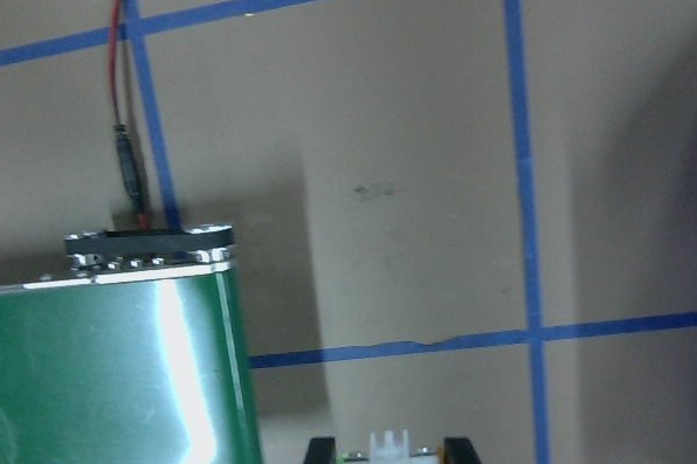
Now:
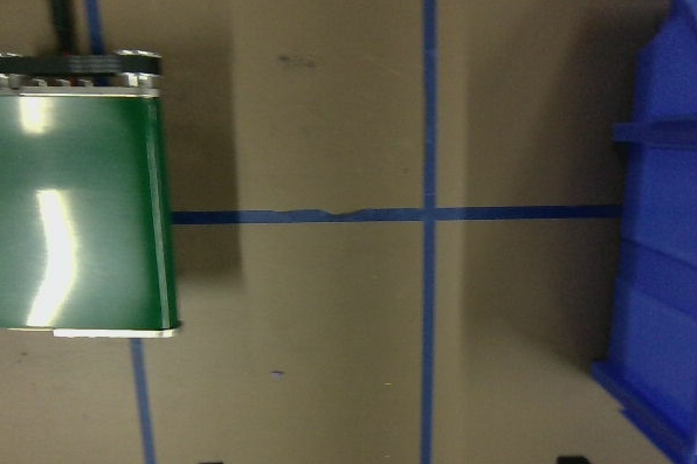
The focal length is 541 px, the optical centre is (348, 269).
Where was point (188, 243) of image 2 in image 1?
[271, 386]
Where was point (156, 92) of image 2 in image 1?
[229, 265]
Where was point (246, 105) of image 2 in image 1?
[321, 243]
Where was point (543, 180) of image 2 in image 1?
[666, 287]
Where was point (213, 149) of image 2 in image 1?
[292, 289]
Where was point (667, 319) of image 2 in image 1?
out of view
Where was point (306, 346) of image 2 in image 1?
out of view
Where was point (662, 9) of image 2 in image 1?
out of view
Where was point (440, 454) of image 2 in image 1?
out of view
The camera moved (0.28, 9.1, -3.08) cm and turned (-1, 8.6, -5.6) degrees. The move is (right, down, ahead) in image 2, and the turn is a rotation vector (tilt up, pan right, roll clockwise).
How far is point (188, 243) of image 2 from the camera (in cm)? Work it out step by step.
In image 1: (271, 386)
Lens distortion: small
Without the rotation = (271, 386) rotated by (1, -8.6, 5.6) degrees = (175, 368)
Shift in y = 368 - 243 = 125 px
Pixels from centre = 368 - 269 = 99 px
Depth = (focal length * move down - pixels from centre * move ahead) / shift = (541 * 9.1 - 99 * (-3.08)) / 125 = (4923.1 - (-304.92)) / 125 = 5228.02 / 125 = 41.8 cm
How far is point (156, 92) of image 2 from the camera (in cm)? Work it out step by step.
In image 1: (229, 265)
Lens distortion: small
Without the rotation = (229, 265) rotated by (1, -8.6, 5.6) degrees = (142, 239)
Shift in y = 239 - 92 = 147 px
Pixels from centre = 239 - 269 = -30 px
Depth = (focal length * move down - pixels from centre * move ahead) / shift = (541 * 9.1 - (-30) * (-3.08)) / 147 = (4923.1 - 92.4) / 147 = 4830.7 / 147 = 32.9 cm
